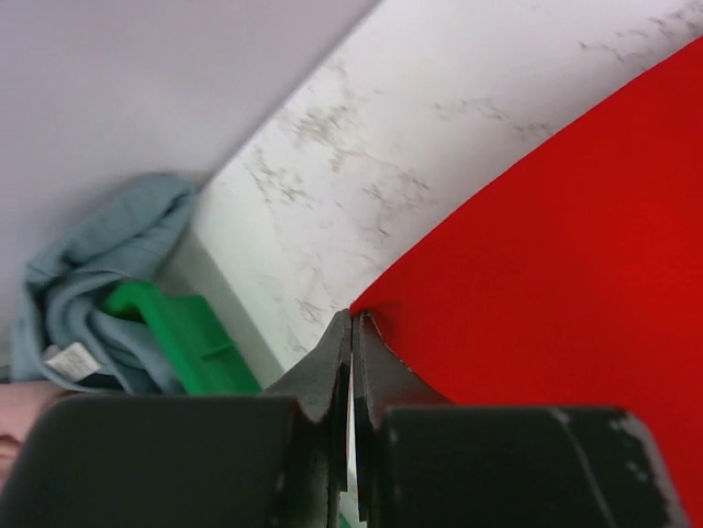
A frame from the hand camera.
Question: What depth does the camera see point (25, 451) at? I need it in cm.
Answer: 3.2

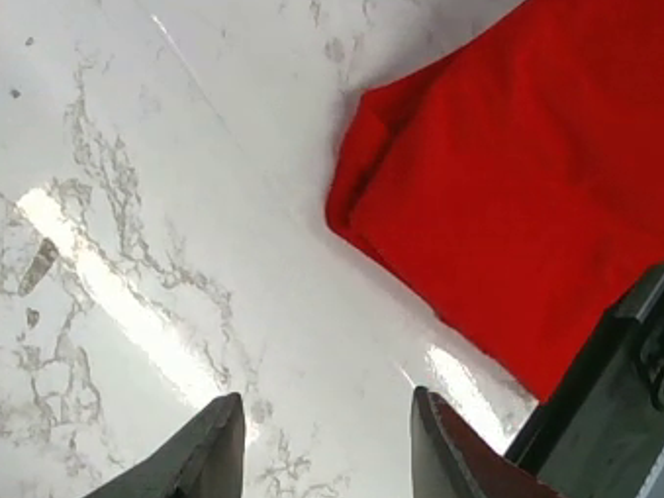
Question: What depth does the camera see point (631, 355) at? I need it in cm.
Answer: 59.7

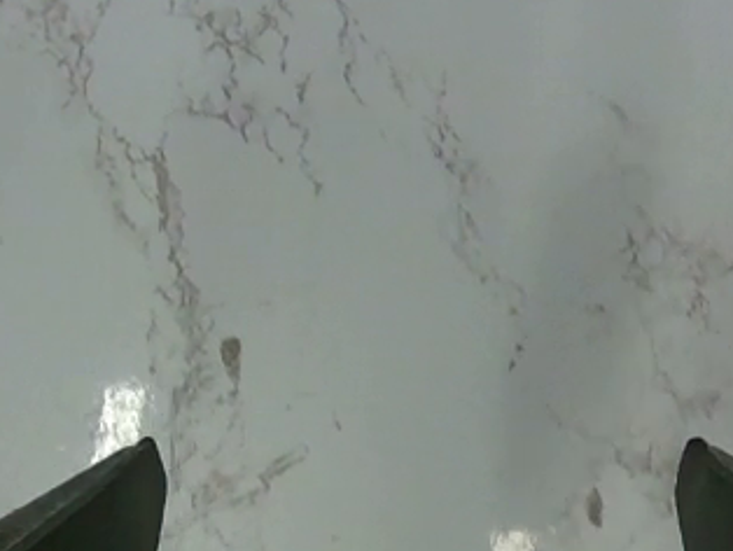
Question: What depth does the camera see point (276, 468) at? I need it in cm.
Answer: 29.8

